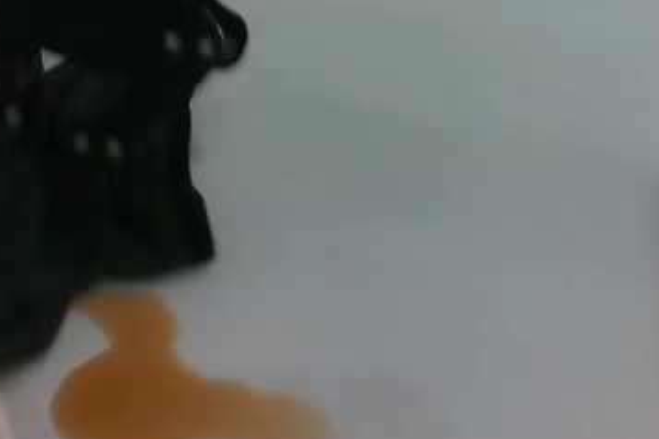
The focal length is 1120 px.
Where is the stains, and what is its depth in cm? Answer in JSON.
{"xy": [179, 410], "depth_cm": 31.0}
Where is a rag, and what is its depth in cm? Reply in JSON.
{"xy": [32, 229], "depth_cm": 33.1}
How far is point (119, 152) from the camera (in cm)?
33.2
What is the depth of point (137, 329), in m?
0.331
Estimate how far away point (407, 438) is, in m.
0.308
